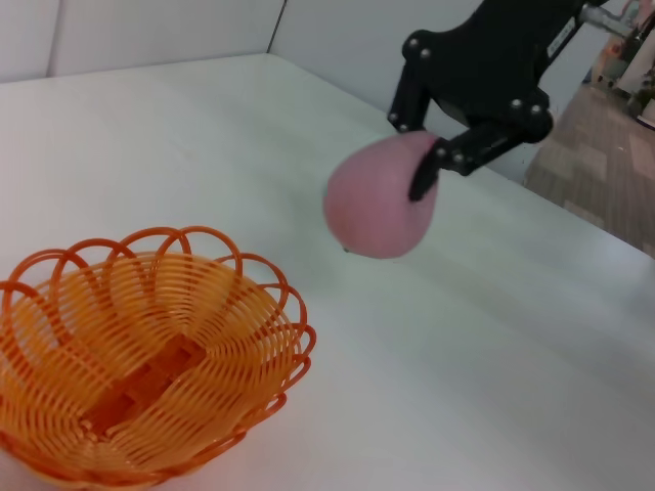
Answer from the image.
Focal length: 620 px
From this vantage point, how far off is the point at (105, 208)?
Looks like 40.8 centimetres.
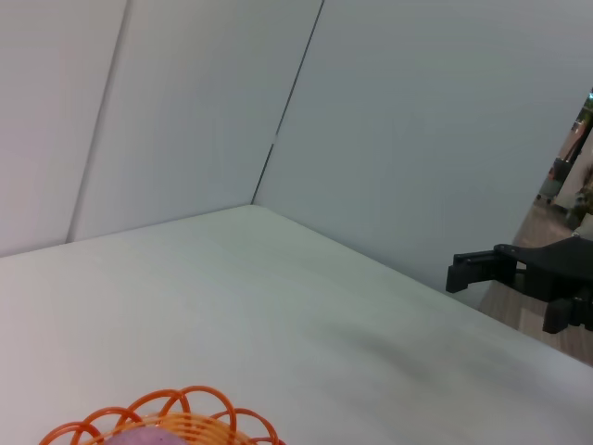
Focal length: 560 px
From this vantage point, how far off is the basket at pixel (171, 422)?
Looks like 34.1 centimetres.
